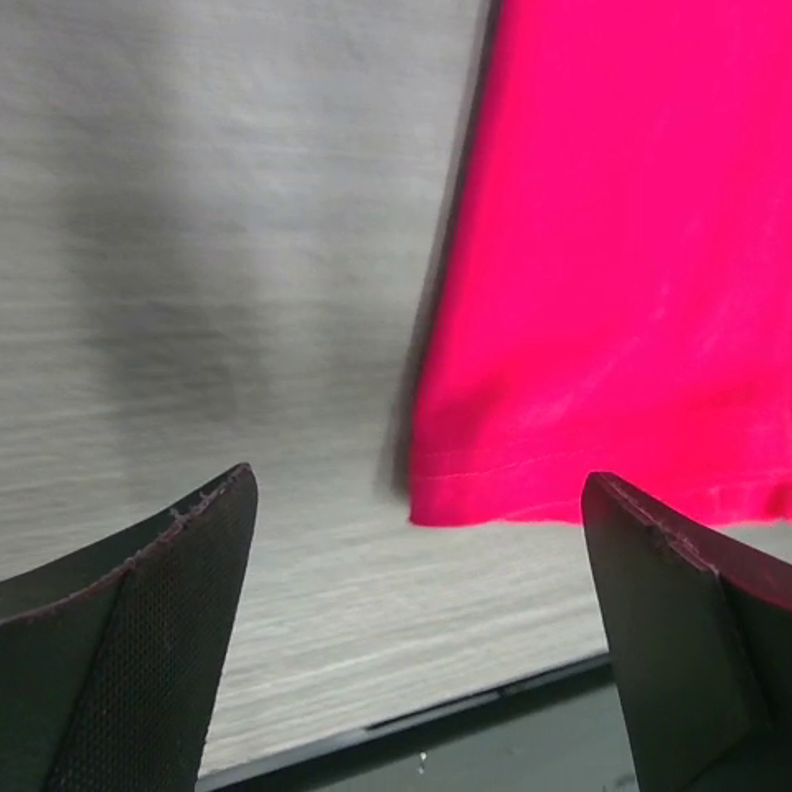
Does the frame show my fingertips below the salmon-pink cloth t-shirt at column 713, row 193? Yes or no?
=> yes
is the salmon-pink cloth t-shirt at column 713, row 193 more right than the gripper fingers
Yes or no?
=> yes
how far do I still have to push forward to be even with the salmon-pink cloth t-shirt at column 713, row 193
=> 0.09 m
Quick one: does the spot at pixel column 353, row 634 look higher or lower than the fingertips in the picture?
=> lower
